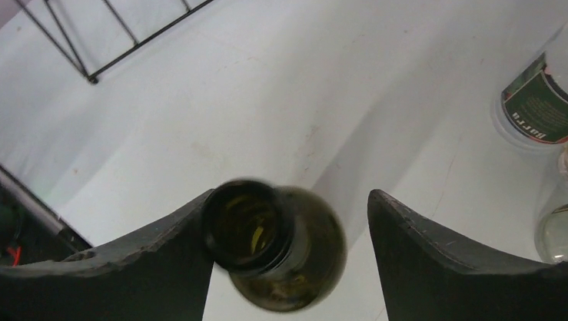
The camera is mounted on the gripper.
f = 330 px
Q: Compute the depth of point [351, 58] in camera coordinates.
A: Around 434 millimeters.
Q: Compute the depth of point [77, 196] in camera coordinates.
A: Around 416 millimeters.
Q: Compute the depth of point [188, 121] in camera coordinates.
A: Around 431 millimeters.
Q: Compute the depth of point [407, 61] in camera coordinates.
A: Around 424 millimeters.
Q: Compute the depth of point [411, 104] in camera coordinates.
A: Around 405 millimeters.
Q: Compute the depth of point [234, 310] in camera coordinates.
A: Around 356 millimeters.
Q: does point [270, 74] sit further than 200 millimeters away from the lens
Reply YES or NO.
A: YES
